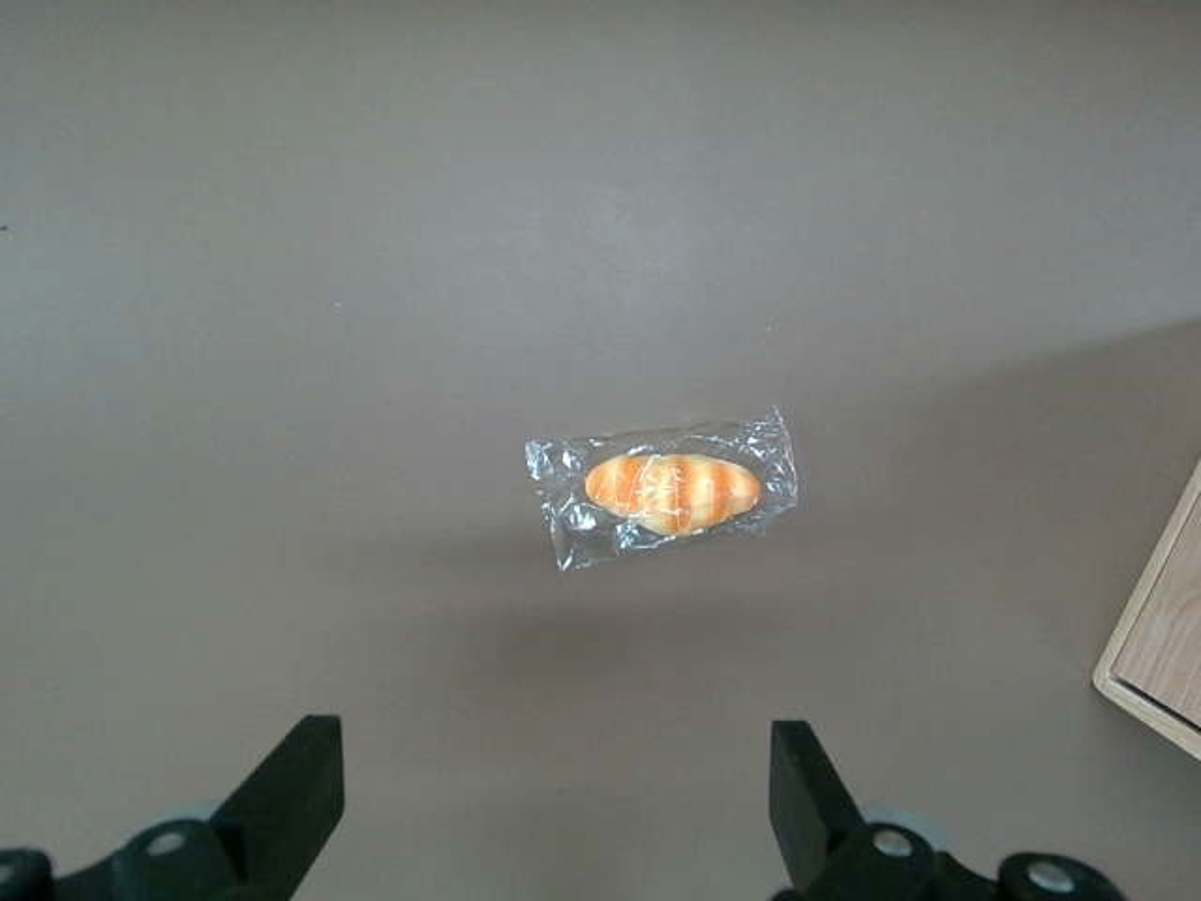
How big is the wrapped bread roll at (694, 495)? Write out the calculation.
Real size ≈ 13.2 cm
Endpoints: (588, 495), (759, 495)
Size in pixels = 759 − 588 = 171 px
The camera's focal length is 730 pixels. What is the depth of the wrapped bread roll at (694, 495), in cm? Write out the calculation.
Distance = focal length × real size ÷ size in pixels = 730 × 13.2 ÷ 171 = 56.4 cm
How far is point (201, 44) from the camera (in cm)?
52.8
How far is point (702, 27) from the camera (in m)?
0.525
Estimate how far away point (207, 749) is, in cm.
59.9
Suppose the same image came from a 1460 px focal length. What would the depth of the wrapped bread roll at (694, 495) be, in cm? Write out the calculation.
Distance = focal length × real size ÷ size in pixels = 1460 × 13.2 ÷ 171 = 112.7 cm
